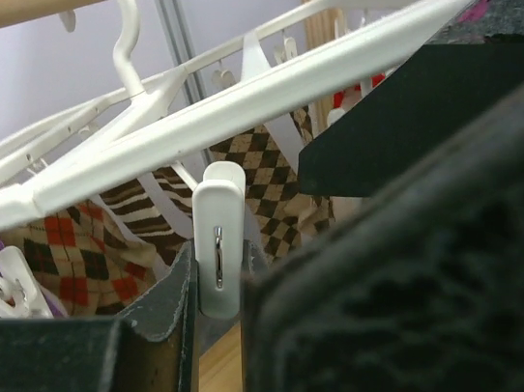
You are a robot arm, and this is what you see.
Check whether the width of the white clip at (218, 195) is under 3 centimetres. yes
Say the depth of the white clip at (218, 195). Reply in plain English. Seen from the camera, the white clip at (218, 195) lies at a depth of 110 millimetres.
